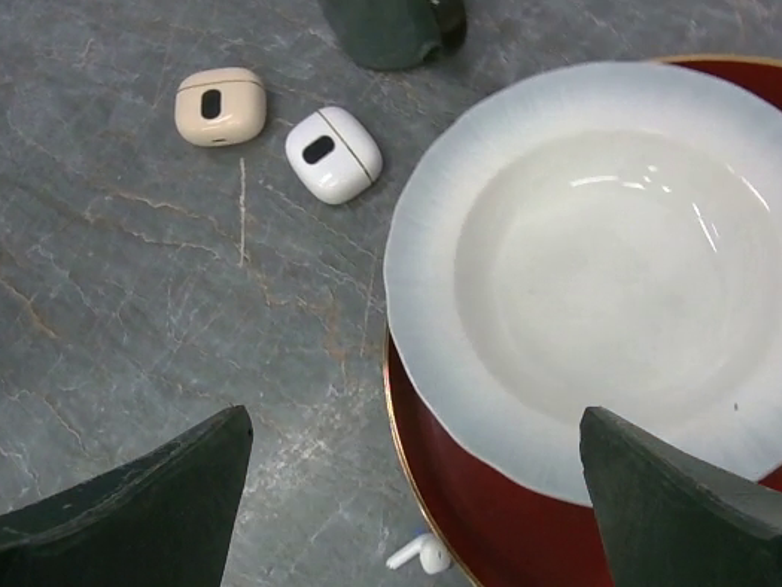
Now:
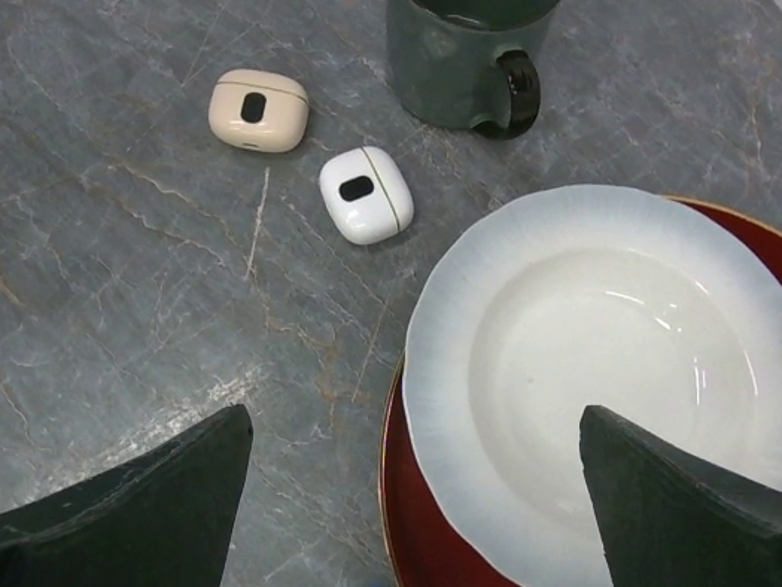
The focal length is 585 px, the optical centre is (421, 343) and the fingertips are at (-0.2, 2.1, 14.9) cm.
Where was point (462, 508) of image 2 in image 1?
[478, 436]
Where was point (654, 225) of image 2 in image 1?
[624, 95]
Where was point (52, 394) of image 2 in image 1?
[96, 409]
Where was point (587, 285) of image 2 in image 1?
[568, 177]
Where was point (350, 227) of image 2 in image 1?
[324, 189]
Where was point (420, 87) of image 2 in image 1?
[361, 36]
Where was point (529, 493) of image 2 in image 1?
[546, 402]
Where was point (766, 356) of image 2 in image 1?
out of view
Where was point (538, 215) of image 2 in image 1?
[495, 120]
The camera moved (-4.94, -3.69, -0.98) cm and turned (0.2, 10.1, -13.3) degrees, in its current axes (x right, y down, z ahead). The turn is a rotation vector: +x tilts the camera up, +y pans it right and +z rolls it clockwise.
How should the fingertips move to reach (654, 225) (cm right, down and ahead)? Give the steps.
Same point in image 1: (624, 95)
Lens distortion: small
With the camera's turn undone = (624, 95) rotated by (-0.2, -10.1, 13.3) degrees = (562, 149)
Shift in x = 562 - 654 = -92 px
Pixels from centre = 562 - 421 = 141 px
Depth = (focal length · move right - pixels from centre · move ahead) / shift = (585 · (-4.94) - 141 · (-0.98)) / (-92) = (-2889.9 - (-138.18)) / (-92) = -2751.72 / (-92) = 29.9 cm
Right of the camera = (x - centre x) · depth / focal length = (654 - 421) · 29.9 / 585 = 11.9 cm
Down from the camera = (y - centre y) · depth / focal length = (225 - 343) · 29.9 / 585 = -6.0 cm
From the fingertips = (right, down, depth) - fingertips = (11.9, -6.0, 29.9) - (-0.2, 2.1, 14.9) = (12.1, -8.1, 15.0) cm
Is that point where the fingertips would close? no
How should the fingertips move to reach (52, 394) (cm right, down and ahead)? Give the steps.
Same point in image 1: (96, 409)
Lens distortion: small
With the camera's turn undone = (96, 409) rotated by (-0.2, -10.1, 13.3) degrees = (-63, 320)
Shift in x = -63 - 52 = -115 px
Pixels from centre = -63 - 421 = -484 px
Depth = (focal length · move right - pixels from centre · move ahead) / shift = (585 · (-4.94) - (-484) · (-0.98)) / (-115) = (-2889.9 - 474.32) / (-115) = -3364.22 / (-115) = 29.3 cm
Right of the camera ≈ -18.8 cm
Down from the camera ≈ 2.5 cm
From the fingertips = (right, down, depth) - fingertips = (-18.8, 2.5, 29.3) - (-0.2, 2.1, 14.9) = (-18.6, 0.4, 14.4) cm
Is that point where the fingertips would close? no
